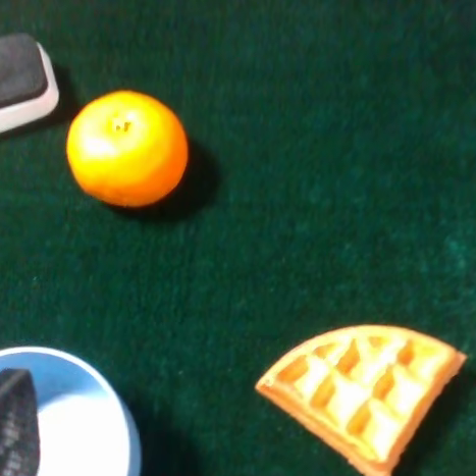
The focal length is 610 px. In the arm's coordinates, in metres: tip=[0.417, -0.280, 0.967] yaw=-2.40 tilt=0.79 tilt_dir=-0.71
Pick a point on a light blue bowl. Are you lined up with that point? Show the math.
Light blue bowl: at (54, 357)
Where the gripper would land if lowered straight down: (314, 470)
Gap right in the picture ≈ -0.132 m
Gap up in the picture ≈ 0.056 m
Picture right, in the arm's axes = (cos(yaw), sin(yaw)) = (cos(-2.40), sin(-2.40)) = (-0.737, -0.675)
Picture up, in the arm's axes = (-sin(yaw), cos(yaw)) = (0.675, -0.737)
Move = gap right × picture right + gap up × picture up = -0.132 × (-0.737, -0.675) + 0.056 × (0.675, -0.737) = (0.135, 0.048) m
New position = tip + move = (0.417, -0.280) + (0.135, 0.048) = (0.552, -0.232) m
Distance to move = √(0.135² + 0.048²) = 0.143 m
Lined up (within 0.02 m)? 0.143 ≥ 0.02, so no
